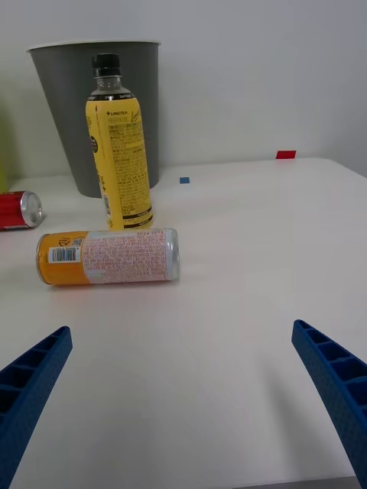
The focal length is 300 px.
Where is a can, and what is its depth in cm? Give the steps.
Location: (141, 255)
Endpoints: (36, 259), (178, 254)
Apparent size = sqrt((178 - 36)^2 + (259 - 254)^2) = 142 px
Physical size: about 13.3 cm
Depth = focal length * physical size / apparent size = 300 * 13.3 / 142 = 28.1 cm
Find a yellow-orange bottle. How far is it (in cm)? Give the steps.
Location: (115, 126)
Endpoints: (91, 145), (143, 138)
Apparent size = sqrt((143 - 91)^2 + (145 - 138)^2) = 52 px
Physical size: about 6.1 cm
Depth = focal length * physical size / apparent size = 300 * 6.1 / 52 = 35.2 cm
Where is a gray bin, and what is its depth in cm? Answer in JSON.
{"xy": [66, 79], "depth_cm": 42.0}
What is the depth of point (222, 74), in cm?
58.7
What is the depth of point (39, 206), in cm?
44.6
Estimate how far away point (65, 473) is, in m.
0.162
